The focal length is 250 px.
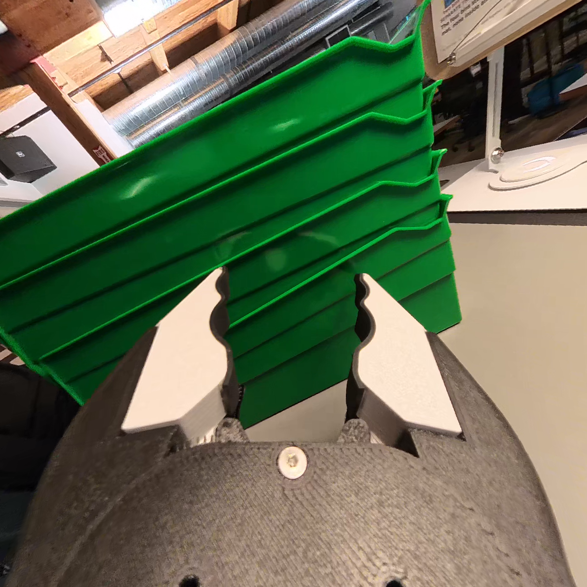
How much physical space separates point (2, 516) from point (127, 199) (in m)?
0.426

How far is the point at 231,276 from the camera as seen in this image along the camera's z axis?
151 mm

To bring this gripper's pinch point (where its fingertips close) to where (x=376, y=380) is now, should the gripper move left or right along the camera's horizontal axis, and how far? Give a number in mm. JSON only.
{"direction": "right", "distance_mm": 26}

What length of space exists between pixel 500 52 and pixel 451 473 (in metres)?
0.491

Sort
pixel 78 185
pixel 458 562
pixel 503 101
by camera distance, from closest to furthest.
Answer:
1. pixel 458 562
2. pixel 78 185
3. pixel 503 101

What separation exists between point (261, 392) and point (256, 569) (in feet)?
0.533

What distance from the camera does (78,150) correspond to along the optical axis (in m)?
3.481

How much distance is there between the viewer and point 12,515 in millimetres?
302

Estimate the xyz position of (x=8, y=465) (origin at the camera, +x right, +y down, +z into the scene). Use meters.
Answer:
(-0.389, 0.235, 0.336)

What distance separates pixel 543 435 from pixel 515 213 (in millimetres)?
240

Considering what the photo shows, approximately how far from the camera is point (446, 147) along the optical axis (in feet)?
12.435

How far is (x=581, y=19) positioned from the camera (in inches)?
120.19

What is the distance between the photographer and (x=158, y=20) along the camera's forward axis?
3212mm

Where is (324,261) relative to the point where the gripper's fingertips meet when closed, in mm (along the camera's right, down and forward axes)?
(21, -6, 4)

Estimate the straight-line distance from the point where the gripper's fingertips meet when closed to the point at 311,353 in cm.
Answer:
7.0

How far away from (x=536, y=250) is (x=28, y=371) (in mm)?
652

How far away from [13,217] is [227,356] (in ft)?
0.425

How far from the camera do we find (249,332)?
16.8 cm

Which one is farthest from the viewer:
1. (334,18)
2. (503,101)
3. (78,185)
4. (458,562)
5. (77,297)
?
(334,18)

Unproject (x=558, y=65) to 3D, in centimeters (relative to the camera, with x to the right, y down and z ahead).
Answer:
(349.7, -300.4, 325.1)

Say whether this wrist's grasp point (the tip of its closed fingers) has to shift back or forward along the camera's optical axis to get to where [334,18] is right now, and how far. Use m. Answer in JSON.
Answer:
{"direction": "forward", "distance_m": 4.477}

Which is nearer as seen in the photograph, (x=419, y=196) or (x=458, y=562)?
(x=458, y=562)

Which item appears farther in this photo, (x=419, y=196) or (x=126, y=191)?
(x=419, y=196)

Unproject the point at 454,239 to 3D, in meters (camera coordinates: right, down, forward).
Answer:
(0.187, -0.063, 0.285)

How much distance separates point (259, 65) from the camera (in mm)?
4595

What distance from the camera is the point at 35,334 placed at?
5.50 inches

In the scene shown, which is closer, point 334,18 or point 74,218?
point 74,218
